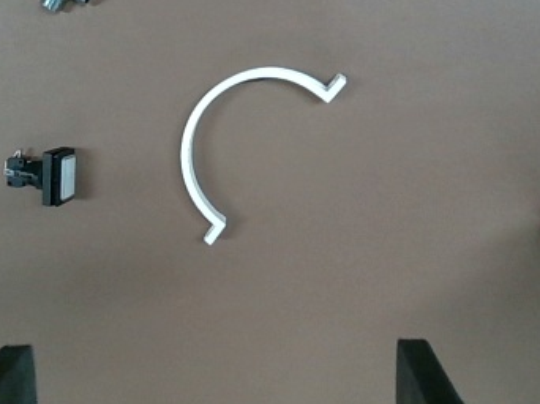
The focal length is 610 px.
Measure how far the white curved strip is from the gripper's fingertips.
Answer:
About 40.8 cm
